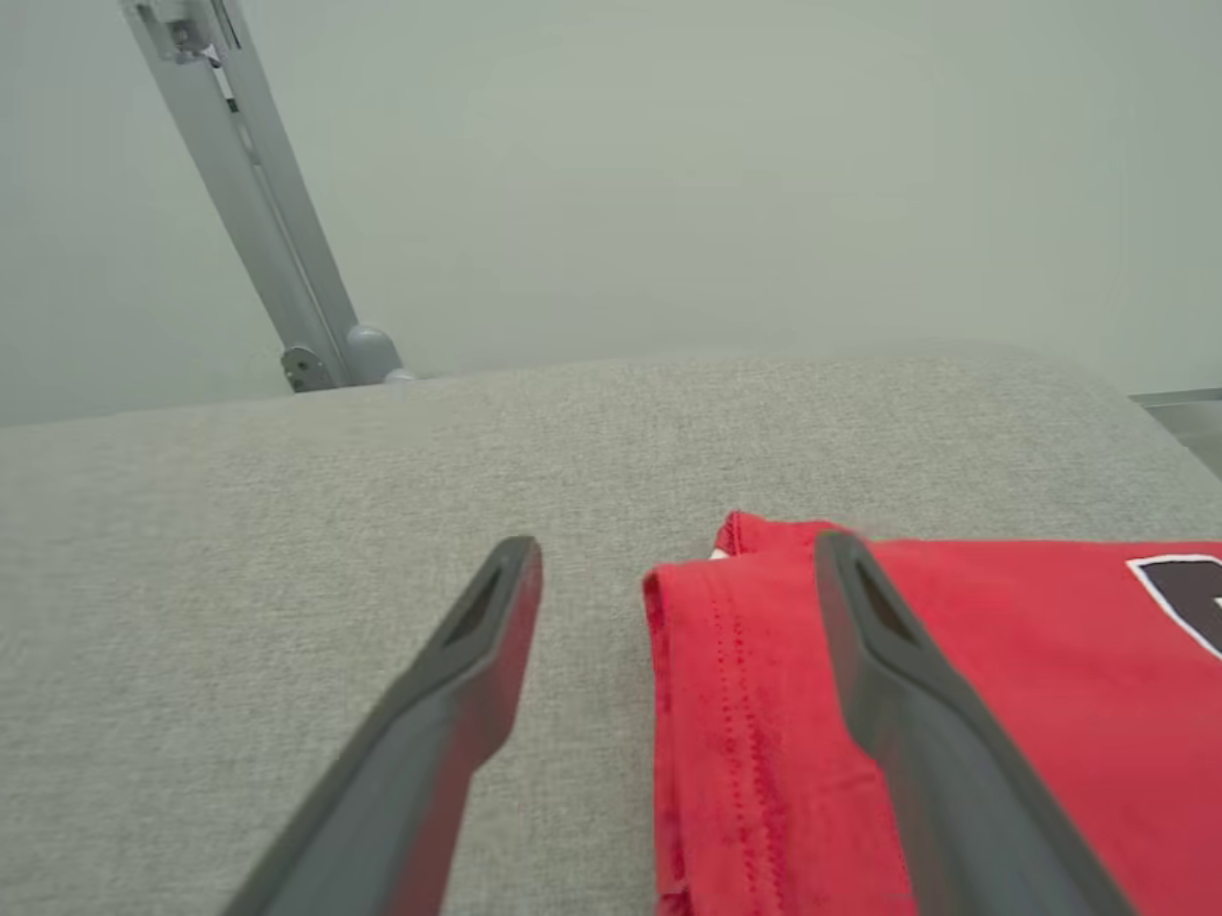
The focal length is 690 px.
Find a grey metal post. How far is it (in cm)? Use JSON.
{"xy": [196, 39], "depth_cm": 48.3}
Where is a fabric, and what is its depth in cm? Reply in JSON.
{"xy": [102, 609], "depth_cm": 22.9}
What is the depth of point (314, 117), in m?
0.526
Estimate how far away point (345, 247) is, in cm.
59.6
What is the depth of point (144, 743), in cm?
19.1
